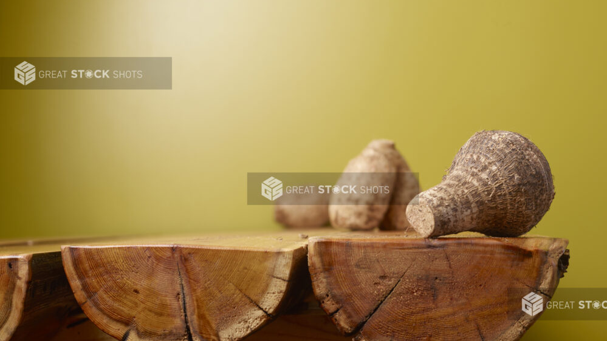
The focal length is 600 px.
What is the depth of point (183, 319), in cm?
42.4
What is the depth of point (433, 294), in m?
0.428
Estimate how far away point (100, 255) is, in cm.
42.8
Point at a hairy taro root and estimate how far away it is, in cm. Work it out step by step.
Position in the image: (488, 189)
Endpoints: (410, 222), (547, 164)
Span in the image = √((547 - 410)² + (222 - 164)²) = 149 px
Real span ≈ 12.0 cm
Distance = focal length · real span / span in the image = 600 · 12.0 / 149 = 48.3 cm
